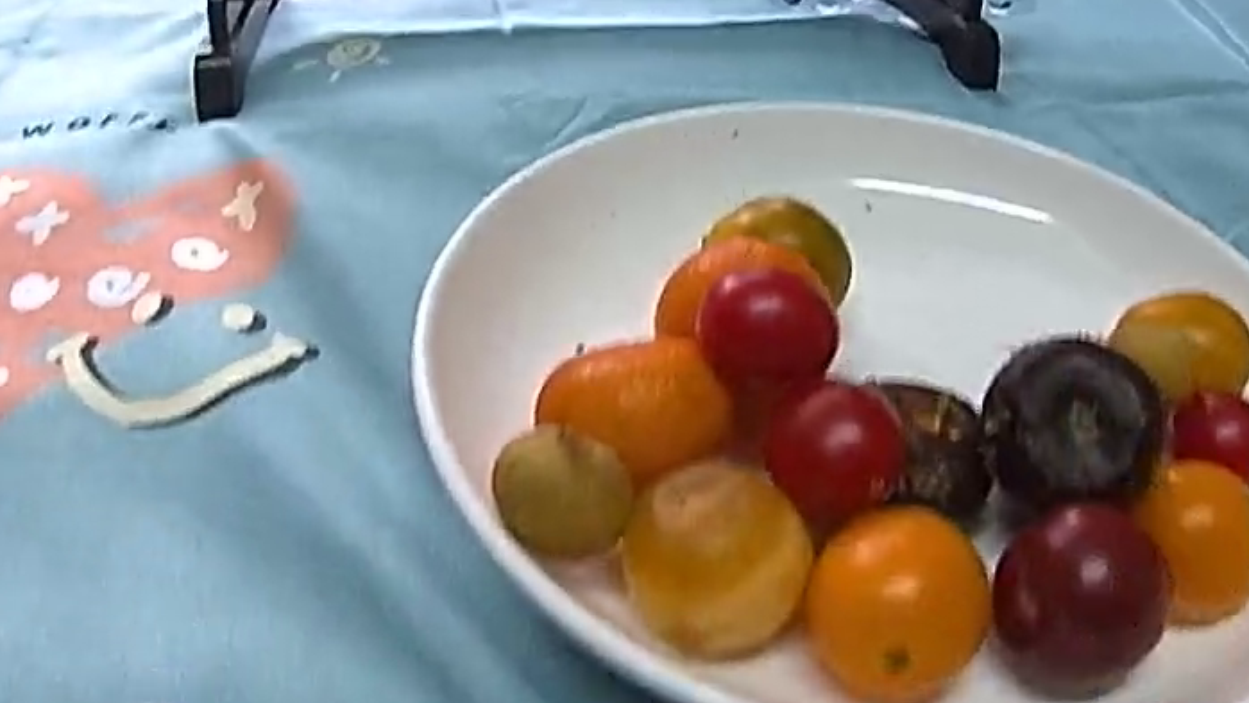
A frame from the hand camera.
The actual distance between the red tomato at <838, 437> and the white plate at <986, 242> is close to 0.165 m.
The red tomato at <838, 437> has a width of 0.028 m.
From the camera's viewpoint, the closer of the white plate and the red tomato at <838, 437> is the red tomato.
